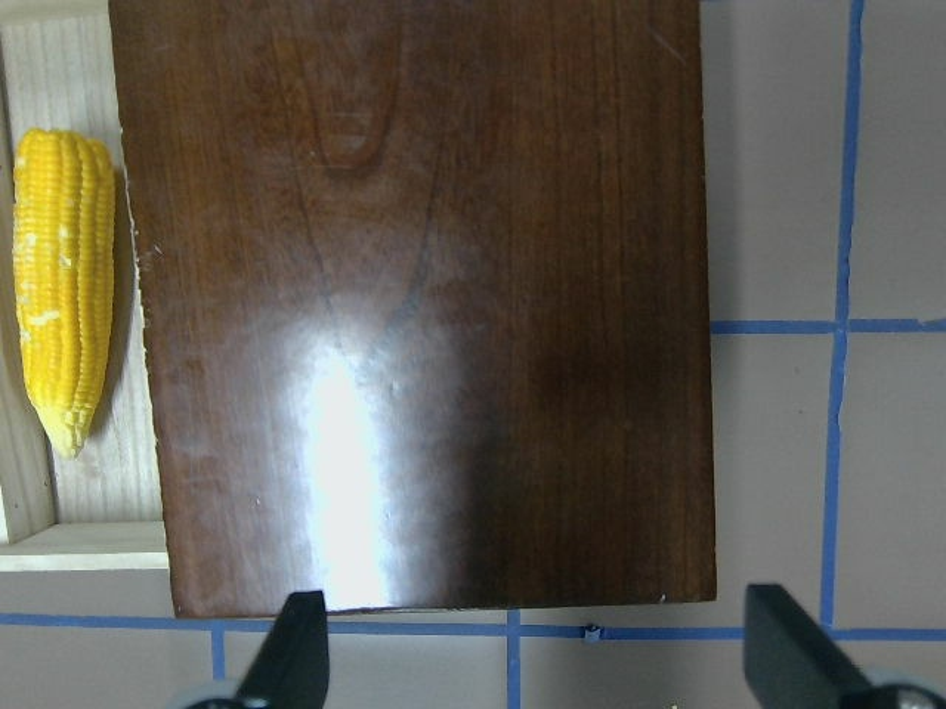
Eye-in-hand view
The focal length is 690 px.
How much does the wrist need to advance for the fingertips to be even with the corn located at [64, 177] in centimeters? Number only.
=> 21.2
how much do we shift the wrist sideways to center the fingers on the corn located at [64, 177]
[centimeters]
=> 23.0 left
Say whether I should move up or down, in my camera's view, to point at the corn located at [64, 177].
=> up
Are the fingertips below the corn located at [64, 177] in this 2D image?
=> yes
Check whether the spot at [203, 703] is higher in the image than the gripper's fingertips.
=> no
